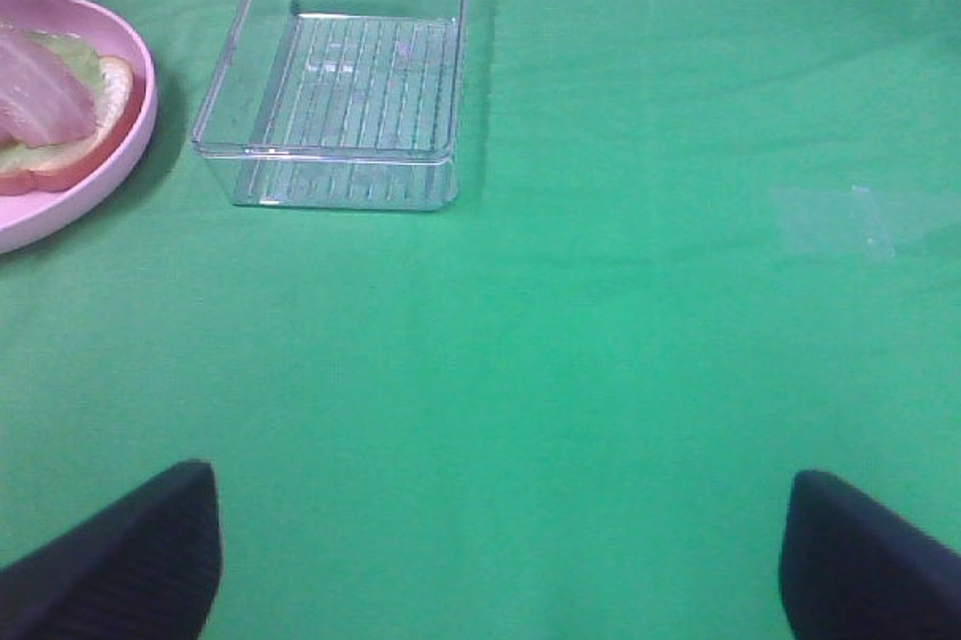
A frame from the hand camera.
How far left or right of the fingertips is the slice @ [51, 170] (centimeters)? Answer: left by 23.1 cm
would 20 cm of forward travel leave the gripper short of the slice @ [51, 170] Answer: yes
